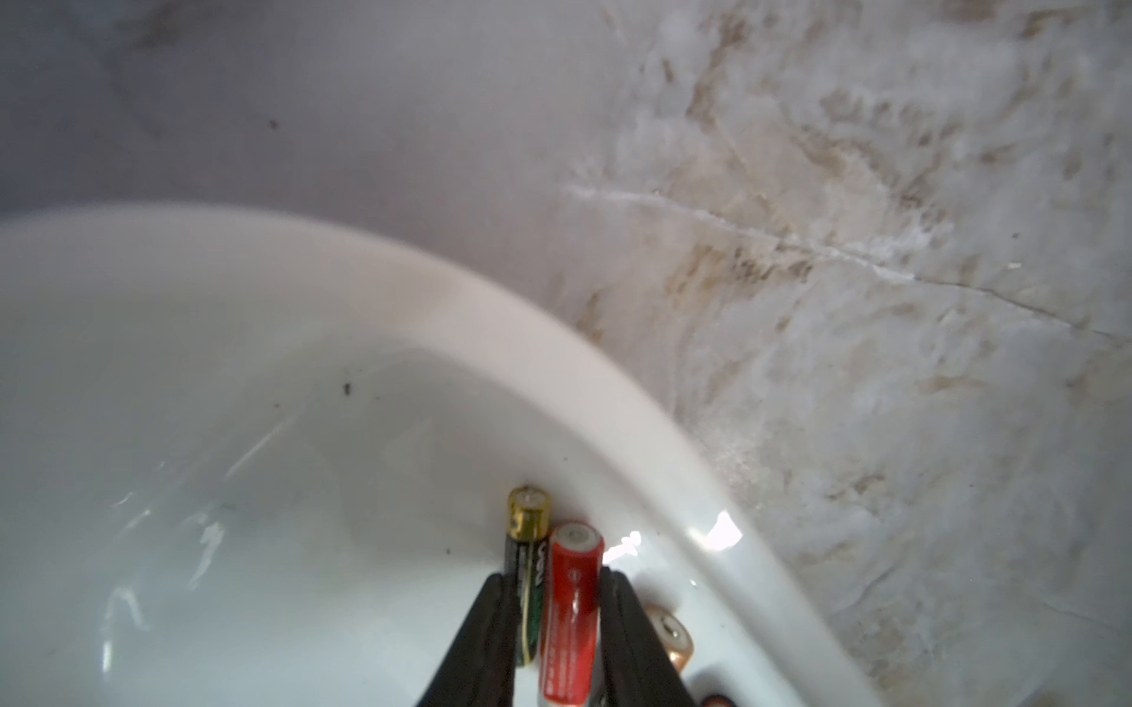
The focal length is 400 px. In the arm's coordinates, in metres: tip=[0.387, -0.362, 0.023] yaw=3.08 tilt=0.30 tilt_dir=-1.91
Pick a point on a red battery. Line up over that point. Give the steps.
Red battery: pixel (574, 625)
Spot straight below the gripper: (559, 592)
Gap right in the image ≈ 0.003 m
Gap up in the image ≈ -0.005 m
Image right, in the arm's axes = (cos(yaw), sin(yaw)) = (cos(3.08), sin(3.08)) = (-0.998, 0.062)
Image up, in the arm's axes = (-sin(yaw), cos(yaw)) = (-0.062, -0.998)
Move = gap right × image right + gap up × image up = 0.003 × (-0.998, 0.062) + (-0.005) × (-0.062, -0.998) = (-0.003, 0.005) m
Target = tip + move = (0.387, -0.362) + (-0.003, 0.005) = (0.384, -0.357) m
Length of the move = √((-0.003)² + 0.005²) = 0.006 m
Lined up already (within 0.02 m)? 0.006 < 0.02, so yes
